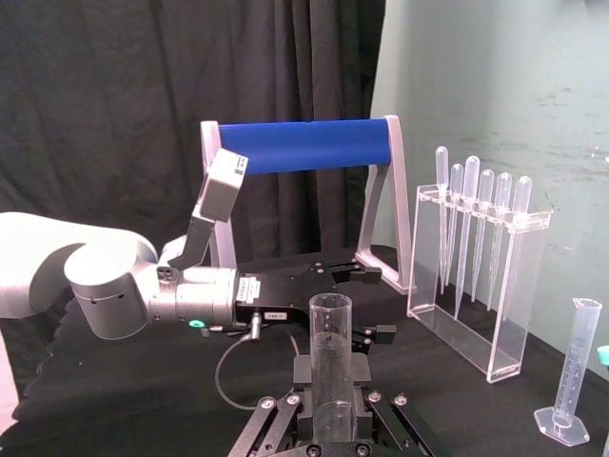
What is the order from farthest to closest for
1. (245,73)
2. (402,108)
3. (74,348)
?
(402,108) → (245,73) → (74,348)

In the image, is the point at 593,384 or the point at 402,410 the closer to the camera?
the point at 402,410

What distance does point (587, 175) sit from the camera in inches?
25.60

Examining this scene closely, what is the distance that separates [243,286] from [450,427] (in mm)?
238

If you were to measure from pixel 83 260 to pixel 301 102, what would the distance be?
73.7 cm

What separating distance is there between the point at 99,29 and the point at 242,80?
357 mm

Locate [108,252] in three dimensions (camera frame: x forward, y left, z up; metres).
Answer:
(0.329, 0.176, -0.016)

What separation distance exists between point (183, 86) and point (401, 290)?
2.607 feet

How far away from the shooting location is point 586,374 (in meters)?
0.416

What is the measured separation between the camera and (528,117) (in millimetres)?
746

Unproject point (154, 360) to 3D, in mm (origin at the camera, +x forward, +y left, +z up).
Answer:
(456, 188, -154)

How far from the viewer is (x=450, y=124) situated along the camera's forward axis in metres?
0.963

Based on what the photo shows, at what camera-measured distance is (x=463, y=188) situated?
43.3cm

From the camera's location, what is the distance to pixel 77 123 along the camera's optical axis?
95.1cm

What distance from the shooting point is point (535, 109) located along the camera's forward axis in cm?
73.0

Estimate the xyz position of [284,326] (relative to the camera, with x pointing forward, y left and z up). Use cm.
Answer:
(52.1, 3.2, -12.7)

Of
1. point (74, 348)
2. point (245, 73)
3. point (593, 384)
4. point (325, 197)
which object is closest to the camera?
point (593, 384)

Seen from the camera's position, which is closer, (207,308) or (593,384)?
(207,308)

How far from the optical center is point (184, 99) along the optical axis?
101.1cm

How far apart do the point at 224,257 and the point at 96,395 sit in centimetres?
21.2

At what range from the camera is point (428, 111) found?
104.0cm

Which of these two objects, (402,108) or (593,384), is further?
(402,108)

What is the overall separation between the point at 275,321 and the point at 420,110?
3.013 feet
